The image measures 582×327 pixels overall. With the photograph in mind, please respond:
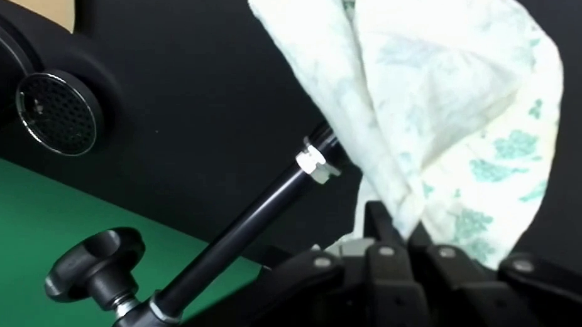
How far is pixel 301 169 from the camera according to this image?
0.959ft

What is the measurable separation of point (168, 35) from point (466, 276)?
1.282 feet

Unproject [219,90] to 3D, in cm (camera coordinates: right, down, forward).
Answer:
(-6.9, -7.1, 45.2)

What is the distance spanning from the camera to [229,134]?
1.554ft

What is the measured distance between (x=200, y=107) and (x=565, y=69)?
326 millimetres

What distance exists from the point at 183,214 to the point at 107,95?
156 millimetres

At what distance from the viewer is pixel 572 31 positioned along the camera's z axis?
1.145ft

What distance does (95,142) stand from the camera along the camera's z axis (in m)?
0.484

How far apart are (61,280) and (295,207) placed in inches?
9.69

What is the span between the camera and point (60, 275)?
311 millimetres

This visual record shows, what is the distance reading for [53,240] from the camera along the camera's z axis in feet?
2.018

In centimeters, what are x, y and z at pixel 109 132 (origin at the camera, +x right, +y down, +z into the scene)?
(-19.7, -3.4, 51.3)

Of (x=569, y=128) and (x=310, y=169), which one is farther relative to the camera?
(x=569, y=128)

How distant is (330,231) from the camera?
0.503 m

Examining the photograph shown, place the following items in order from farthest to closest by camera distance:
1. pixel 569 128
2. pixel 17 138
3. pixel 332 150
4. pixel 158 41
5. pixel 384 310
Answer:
pixel 17 138, pixel 158 41, pixel 569 128, pixel 332 150, pixel 384 310

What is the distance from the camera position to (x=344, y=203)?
0.480m

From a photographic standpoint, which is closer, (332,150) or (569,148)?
(332,150)

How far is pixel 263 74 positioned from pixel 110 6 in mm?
155

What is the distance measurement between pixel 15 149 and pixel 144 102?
0.200 meters

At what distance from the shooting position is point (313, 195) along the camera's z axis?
48.4 centimetres

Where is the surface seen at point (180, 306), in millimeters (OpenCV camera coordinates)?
(-75, 97, 312)

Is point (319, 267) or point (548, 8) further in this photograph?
point (548, 8)

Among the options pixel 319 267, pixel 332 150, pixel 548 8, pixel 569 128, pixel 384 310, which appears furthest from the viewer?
pixel 569 128
